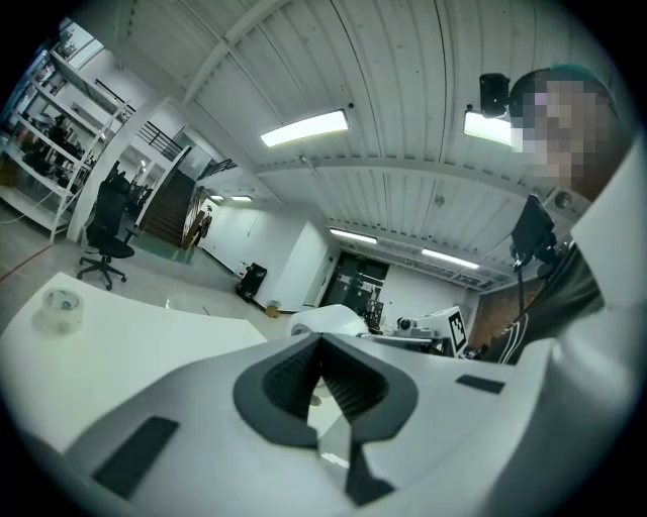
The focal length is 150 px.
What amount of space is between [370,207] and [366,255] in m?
1.866

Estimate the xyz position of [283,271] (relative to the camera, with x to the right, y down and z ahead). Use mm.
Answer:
(-773, 251, 2958)

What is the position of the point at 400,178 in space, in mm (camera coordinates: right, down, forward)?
(985, -1015, 1668)

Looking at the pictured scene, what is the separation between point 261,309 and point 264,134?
2.896 m

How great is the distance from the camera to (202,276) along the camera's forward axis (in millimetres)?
2441

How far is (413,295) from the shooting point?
3524 millimetres

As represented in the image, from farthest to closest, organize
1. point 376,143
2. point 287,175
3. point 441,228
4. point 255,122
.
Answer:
point 287,175
point 441,228
point 255,122
point 376,143

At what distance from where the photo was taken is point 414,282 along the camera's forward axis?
141.79 inches

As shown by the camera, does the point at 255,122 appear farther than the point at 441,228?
No

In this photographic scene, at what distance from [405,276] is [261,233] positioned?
383.4cm

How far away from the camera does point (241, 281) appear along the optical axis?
122.53 inches

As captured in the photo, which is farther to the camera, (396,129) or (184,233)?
(184,233)

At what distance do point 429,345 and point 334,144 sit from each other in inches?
82.34

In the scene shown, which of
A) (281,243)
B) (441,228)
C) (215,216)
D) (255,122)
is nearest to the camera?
(255,122)

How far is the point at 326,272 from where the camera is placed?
4259 mm

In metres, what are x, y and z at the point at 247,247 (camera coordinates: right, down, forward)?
(-1.851, -0.261, 3.517)

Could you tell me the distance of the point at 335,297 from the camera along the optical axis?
4.148 metres

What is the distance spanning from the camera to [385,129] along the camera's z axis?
46.21 inches

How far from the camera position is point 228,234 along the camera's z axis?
156.14 inches

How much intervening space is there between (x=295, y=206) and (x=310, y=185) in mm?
893

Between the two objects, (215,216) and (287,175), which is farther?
(215,216)

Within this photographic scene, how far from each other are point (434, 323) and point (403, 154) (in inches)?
72.58

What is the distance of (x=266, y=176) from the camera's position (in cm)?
279.8
